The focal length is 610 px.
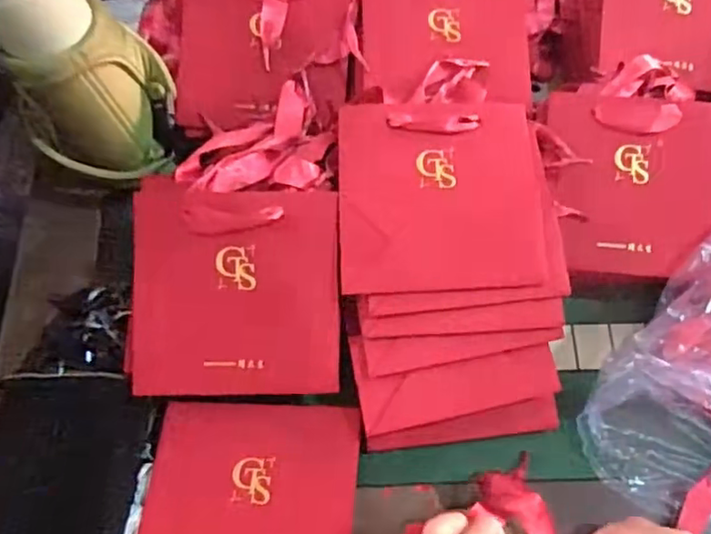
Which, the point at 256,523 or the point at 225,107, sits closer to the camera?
the point at 256,523

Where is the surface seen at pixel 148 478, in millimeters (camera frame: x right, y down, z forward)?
(-139, 147, 446)

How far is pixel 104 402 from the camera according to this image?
472mm

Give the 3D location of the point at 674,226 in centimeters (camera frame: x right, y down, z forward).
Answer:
(24.7, -3.2, 43.8)

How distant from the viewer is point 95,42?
470 millimetres

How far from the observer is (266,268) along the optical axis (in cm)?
43.9

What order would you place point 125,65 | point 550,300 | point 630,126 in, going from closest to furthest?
point 550,300, point 630,126, point 125,65

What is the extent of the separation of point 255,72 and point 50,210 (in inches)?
8.18

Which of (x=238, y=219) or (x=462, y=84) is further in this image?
(x=462, y=84)

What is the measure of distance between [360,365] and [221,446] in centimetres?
11.1

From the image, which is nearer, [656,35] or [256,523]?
[256,523]

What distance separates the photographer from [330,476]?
1.398ft

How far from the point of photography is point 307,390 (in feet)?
1.42

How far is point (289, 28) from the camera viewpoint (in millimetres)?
532

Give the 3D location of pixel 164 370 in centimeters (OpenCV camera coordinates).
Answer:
(-12.5, 7.0, 43.5)

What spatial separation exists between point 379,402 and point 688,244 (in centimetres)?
26.3

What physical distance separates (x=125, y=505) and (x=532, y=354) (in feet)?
0.98

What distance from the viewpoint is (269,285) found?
1.439 feet

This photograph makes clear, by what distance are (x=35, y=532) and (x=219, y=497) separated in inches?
4.75

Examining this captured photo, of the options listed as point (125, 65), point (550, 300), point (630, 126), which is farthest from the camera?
point (125, 65)

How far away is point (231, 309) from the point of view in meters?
0.44

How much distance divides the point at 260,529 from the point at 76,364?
200 mm

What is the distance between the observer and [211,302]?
1.441 ft
